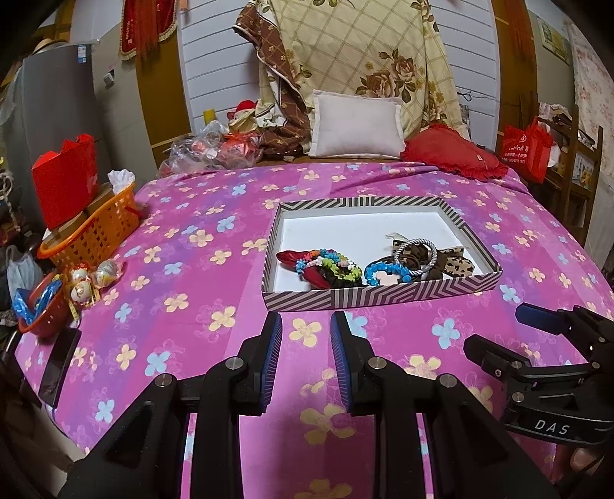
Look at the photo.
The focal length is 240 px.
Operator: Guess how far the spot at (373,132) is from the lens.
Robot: 84.0 cm.
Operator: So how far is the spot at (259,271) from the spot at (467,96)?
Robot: 130.7 cm.
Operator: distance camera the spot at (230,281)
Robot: 32.8 cm.
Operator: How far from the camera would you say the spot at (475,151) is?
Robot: 61.3 cm.
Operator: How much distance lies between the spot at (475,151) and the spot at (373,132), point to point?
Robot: 41.9 cm.
